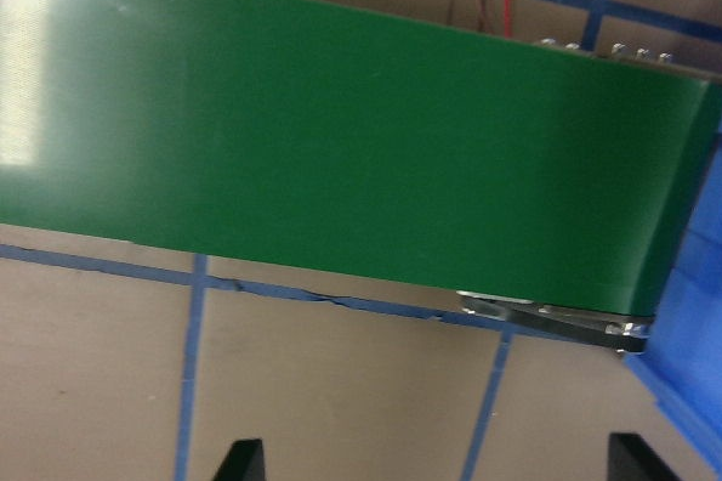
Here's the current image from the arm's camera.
Operator: fingertips to the blue bin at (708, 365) under 70cm?
Robot: Yes
